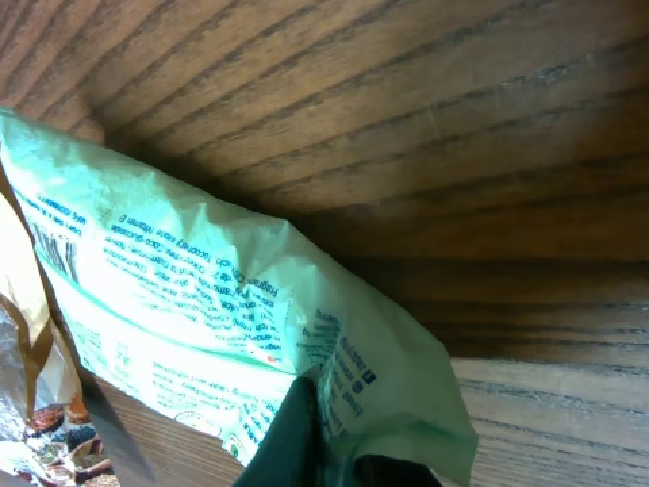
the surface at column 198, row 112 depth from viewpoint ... 9.9 centimetres
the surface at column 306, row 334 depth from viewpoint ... 8.2 centimetres
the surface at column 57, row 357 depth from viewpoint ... 20.6 centimetres
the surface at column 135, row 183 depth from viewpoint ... 9.7 centimetres
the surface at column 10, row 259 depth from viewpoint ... 17.2 centimetres
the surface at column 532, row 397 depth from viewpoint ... 8.6 centimetres
